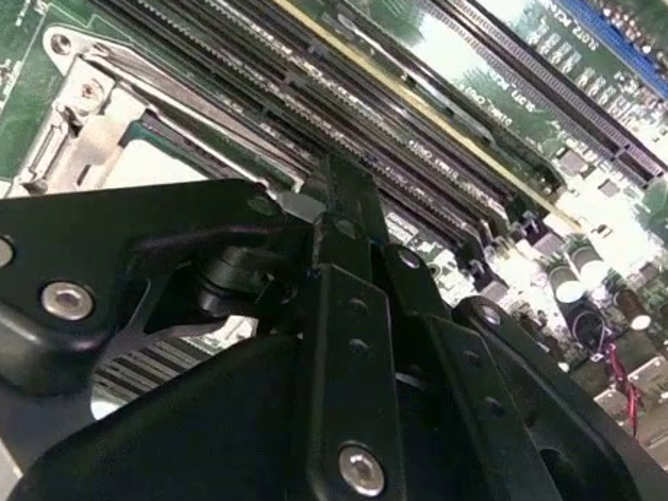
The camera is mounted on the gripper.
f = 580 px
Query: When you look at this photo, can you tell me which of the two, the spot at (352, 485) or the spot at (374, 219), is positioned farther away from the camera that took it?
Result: The spot at (374, 219).
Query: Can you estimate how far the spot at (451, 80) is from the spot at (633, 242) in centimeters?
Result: About 8.0 cm.
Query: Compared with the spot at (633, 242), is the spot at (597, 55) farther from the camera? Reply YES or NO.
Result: NO.
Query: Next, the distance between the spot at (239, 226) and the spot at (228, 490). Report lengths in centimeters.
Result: About 5.1 cm.
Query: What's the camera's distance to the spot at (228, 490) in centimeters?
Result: About 6.2 cm.
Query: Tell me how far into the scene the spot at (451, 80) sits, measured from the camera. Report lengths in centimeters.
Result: About 15.2 cm.
